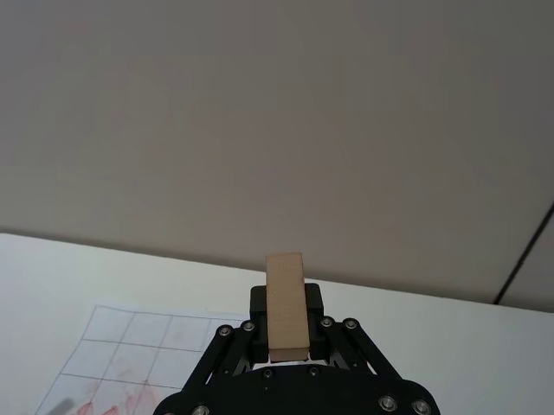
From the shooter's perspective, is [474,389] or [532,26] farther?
[474,389]

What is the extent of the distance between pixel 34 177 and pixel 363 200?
338mm

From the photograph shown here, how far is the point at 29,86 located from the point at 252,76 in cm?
19.7

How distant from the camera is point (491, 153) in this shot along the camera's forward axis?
0.753ft

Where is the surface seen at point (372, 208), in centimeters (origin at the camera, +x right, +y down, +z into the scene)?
(8.0, 0.1, 28.3)

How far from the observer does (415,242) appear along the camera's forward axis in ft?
0.972

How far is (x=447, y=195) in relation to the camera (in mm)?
259

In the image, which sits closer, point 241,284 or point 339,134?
point 339,134

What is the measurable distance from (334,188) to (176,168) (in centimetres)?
14.0

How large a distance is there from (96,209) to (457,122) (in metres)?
0.349

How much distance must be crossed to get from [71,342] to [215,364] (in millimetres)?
247

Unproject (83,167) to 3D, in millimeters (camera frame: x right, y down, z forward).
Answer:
(-188, -40, 330)

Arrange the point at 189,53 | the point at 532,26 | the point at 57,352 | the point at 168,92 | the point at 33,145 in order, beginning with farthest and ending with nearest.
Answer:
the point at 33,145 > the point at 57,352 > the point at 168,92 > the point at 189,53 > the point at 532,26

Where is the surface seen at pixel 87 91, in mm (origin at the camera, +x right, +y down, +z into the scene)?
(-152, -94, 272)

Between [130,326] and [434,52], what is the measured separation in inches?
12.94

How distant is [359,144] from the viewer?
0.249 meters

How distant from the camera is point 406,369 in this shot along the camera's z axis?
27.7cm

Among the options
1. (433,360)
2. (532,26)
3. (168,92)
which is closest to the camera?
(532,26)

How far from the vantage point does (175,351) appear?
0.299 meters

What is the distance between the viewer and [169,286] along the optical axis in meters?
0.348

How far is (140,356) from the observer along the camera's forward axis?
11.69 inches

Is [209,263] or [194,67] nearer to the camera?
[194,67]

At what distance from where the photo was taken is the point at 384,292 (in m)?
0.328
